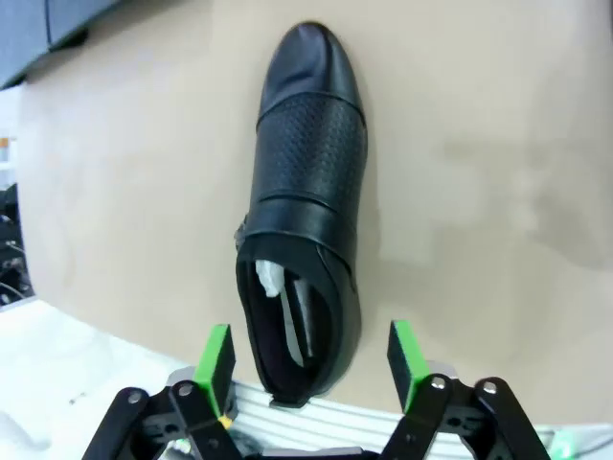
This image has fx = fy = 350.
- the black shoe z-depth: 20 cm
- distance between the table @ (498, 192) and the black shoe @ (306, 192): 14 cm
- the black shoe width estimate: 7 cm
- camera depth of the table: 22 cm
